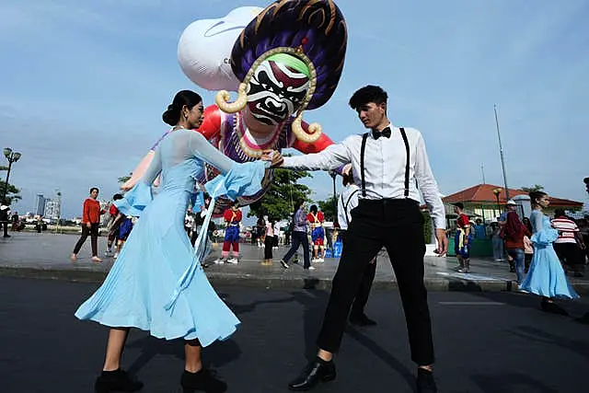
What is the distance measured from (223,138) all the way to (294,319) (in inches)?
192

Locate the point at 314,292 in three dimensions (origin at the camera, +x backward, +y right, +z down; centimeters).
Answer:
(-644, 32, 156)

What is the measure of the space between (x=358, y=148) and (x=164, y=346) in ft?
7.09

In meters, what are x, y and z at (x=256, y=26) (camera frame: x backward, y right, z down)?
(-6.87, -0.66, -2.96)

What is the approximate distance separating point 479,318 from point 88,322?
14.0 ft

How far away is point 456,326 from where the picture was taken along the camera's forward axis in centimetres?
424

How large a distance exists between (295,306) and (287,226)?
22626 mm

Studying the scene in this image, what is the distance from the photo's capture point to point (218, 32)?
7.97 m

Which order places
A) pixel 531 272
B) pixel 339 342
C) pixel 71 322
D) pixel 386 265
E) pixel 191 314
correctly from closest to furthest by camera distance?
pixel 191 314 → pixel 339 342 → pixel 71 322 → pixel 531 272 → pixel 386 265

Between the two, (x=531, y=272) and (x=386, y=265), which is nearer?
(x=531, y=272)

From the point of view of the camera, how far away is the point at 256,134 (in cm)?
803

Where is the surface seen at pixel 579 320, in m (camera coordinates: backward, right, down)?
(-4.63, 3.34, 1.46)

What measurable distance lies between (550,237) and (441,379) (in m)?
3.98

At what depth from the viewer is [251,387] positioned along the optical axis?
7.66 ft

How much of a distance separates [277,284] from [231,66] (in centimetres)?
421

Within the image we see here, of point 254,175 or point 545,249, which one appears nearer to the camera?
point 254,175

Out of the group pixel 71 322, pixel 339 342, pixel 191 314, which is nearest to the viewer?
pixel 191 314

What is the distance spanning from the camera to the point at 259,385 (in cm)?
237

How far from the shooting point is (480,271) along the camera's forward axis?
9.84m

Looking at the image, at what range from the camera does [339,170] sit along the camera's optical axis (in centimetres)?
547

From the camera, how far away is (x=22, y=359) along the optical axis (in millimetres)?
2697

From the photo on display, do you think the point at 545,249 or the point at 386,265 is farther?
the point at 386,265

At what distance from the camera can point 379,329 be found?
394 centimetres
